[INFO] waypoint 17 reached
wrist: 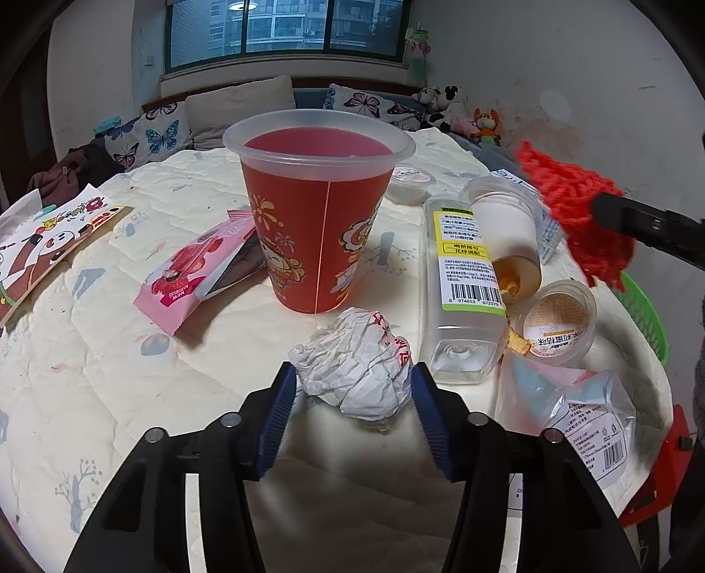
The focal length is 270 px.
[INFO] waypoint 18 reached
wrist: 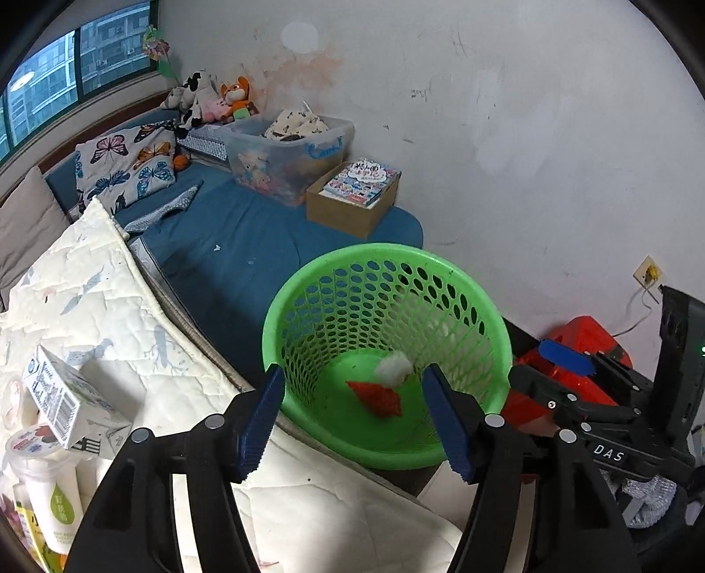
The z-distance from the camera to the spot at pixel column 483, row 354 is 30 centimetres.
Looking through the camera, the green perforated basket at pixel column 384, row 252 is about 35 centimetres away.
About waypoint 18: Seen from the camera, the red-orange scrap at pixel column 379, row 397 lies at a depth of 44 centimetres.
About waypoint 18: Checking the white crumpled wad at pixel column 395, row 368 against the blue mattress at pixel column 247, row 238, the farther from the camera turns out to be the blue mattress.
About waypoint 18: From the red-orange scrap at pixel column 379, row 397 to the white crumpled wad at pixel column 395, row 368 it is 6 centimetres.
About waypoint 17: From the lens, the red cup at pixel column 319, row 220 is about 11 centimetres away.
